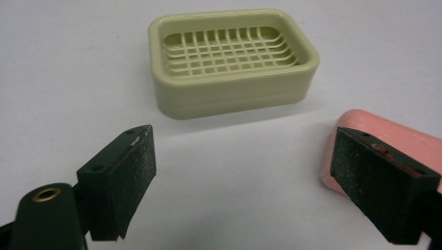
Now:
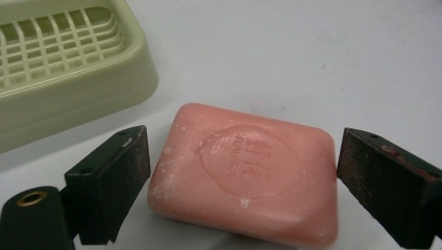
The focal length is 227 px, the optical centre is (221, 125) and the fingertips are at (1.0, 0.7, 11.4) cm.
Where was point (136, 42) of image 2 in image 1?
[312, 61]
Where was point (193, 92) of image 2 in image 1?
[336, 103]
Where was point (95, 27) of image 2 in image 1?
[266, 41]
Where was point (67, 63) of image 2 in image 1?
[252, 63]
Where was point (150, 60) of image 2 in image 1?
[313, 74]
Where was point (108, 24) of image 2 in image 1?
[276, 40]
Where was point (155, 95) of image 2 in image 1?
[306, 99]
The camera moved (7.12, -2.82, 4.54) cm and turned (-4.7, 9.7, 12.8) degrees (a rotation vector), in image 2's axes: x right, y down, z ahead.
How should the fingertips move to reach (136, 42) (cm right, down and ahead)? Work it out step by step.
Match in image 1: (312, 61)
Lens distortion: small
With the camera's turn undone = (312, 61) rotated by (4.7, -9.7, -12.8) degrees = (254, 30)
Disparity in x = 254 - 136 = 118 px
Pixels from centre = 254 - 221 = 33 px
Depth = (focal length * move right - pixels from centre * move ahead) / disparity = (227 * 7.12 - 33 * 4.54) / 118 = (1616.24 - 149.82) / 118 = 1466.42 / 118 = 12.4 cm
Right of the camera = (x - centre x) * depth / focal length = (136 - 221) * 12.4 / 227 = -4.6 cm
Down from the camera = (y - centre y) * depth / focal length = (42 - 125) * 12.4 / 227 = -4.5 cm
From the fingertips = (right, down, depth) - fingertips = (-4.6, -4.5, 12.4) - (1.0, 0.7, 11.4) = (-5.6, -5.2, 1.0) cm
If I closed now, would that point be between the fingertips? no
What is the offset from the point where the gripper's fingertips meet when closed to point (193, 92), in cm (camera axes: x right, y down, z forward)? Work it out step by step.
Match in image 1: (336, 103)
Lens distortion: small
With the camera's turn undone = (336, 103) rotated by (4.7, -9.7, -12.8) degrees = (284, 66)
Disparity in x = 284 - 193 = 91 px
Pixels from centre = 284 - 221 = 63 px
Depth = (focal length * move right - pixels from centre * move ahead) / disparity = (227 * 7.12 - 63 * 4.54) / 91 = (1616.24 - 286.02) / 91 = 1330.22 / 91 = 14.6 cm
Right of the camera = (x - centre x) * depth / focal length = (193 - 221) * 14.6 / 227 = -1.8 cm
Down from the camera = (y - centre y) * depth / focal length = (92 - 125) * 14.6 / 227 = -2.1 cm
From the fingertips = (right, down, depth) - fingertips = (-1.8, -2.1, 14.6) - (1.0, 0.7, 11.4) = (-2.8, -2.8, 3.2) cm
If I closed now, would that point be between the fingertips? no
